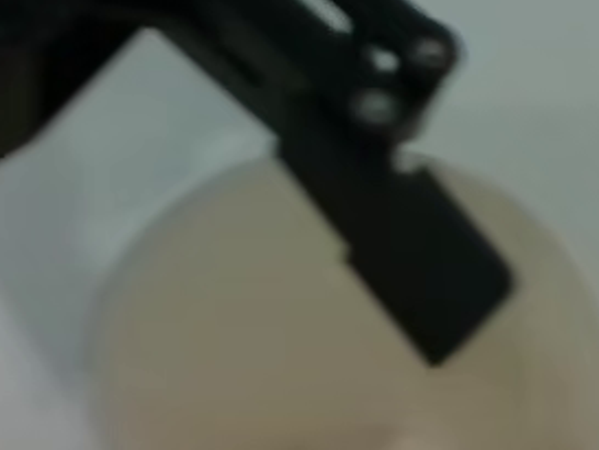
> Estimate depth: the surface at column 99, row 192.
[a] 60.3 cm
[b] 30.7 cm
b
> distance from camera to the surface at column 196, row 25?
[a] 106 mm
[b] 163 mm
b
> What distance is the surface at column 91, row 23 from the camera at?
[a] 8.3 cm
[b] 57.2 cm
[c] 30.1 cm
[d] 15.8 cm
d
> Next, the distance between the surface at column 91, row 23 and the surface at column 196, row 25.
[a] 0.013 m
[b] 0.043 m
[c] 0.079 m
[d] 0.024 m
a
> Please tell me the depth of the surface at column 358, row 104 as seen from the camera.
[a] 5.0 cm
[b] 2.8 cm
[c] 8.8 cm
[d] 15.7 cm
d
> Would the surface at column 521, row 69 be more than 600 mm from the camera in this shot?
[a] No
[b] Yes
a
